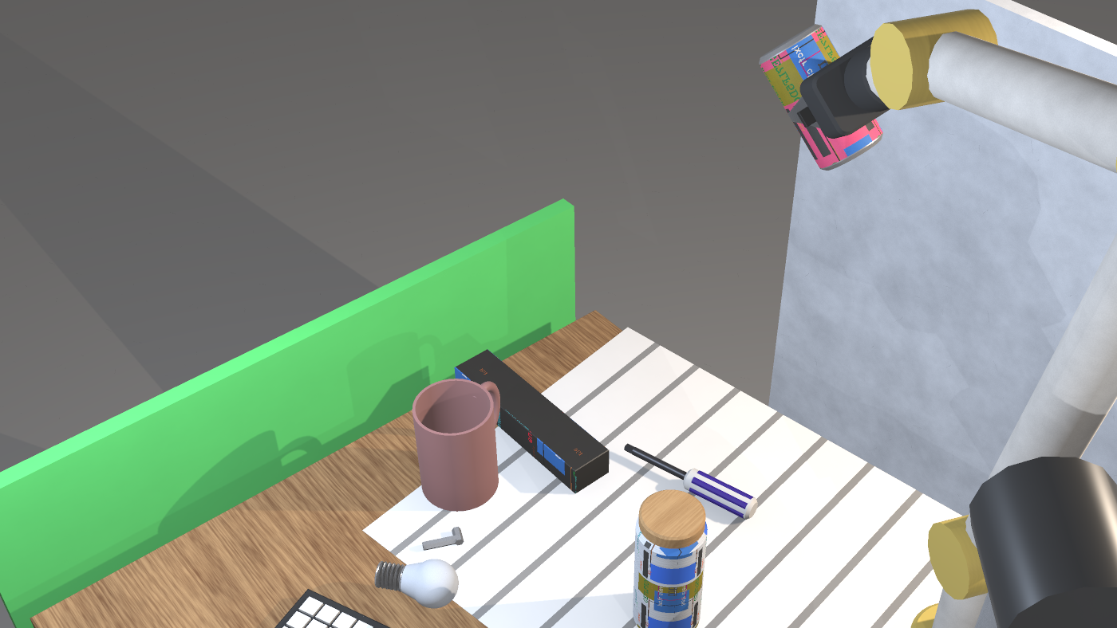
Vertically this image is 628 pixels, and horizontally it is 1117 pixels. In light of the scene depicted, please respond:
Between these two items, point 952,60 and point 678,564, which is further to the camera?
point 678,564

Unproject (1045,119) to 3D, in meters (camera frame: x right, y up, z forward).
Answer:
(0.309, 0.123, 0.841)

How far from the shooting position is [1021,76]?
86.7 cm

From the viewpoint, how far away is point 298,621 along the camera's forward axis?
1219 mm

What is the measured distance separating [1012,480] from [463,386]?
0.669 meters

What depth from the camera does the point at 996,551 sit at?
0.751 m

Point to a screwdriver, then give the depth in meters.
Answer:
[705, 486], 1.330 meters

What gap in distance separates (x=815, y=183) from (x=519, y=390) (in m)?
0.532

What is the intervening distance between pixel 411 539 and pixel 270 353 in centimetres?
23.9

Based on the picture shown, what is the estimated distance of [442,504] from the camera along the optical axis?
1.337 meters

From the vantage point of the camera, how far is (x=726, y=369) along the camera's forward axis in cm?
256.0

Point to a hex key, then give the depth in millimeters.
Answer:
[445, 540], 1301 millimeters

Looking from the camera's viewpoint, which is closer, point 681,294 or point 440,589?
point 440,589

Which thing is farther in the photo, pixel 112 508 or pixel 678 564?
pixel 112 508

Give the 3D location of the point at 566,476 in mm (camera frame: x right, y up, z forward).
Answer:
(8, -166, 1353)

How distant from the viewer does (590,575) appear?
127.6 centimetres

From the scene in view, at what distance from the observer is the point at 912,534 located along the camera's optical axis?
1307 mm

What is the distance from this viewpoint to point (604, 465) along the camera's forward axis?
136.3 centimetres

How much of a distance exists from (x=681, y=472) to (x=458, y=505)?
23.0cm
